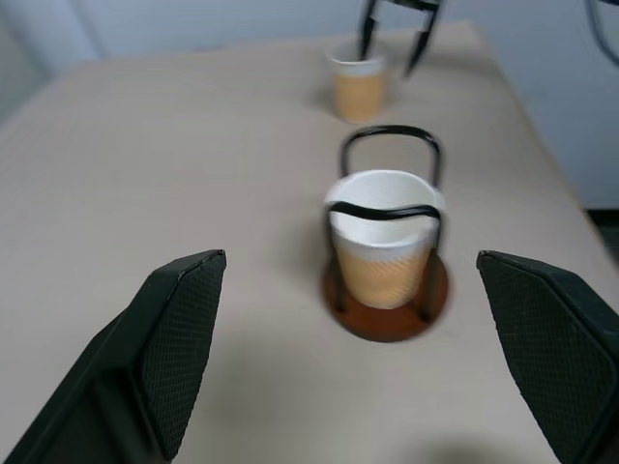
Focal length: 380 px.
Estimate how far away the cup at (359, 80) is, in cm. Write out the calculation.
True size ≈ 5.8 cm
Edge pixels: (335, 85), (385, 76)
Size in pixels = √((385 - 335)² + (85 - 76)²) = 51 px
Depth = focal length · true size / size in pixels = 380 · 5.8 / 51 = 43.2 cm
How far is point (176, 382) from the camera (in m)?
0.070
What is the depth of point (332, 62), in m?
0.419
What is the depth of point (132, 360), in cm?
5.9
